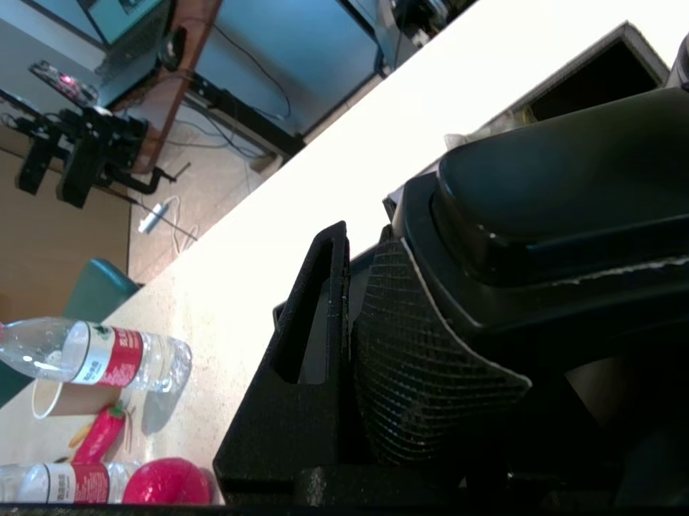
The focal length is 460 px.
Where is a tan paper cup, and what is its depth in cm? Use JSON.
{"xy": [57, 398], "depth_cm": 54.1}
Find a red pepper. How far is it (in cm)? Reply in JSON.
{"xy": [109, 423], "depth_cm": 57.6}
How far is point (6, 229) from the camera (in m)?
2.213
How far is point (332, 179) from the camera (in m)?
0.482
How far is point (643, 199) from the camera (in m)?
0.053
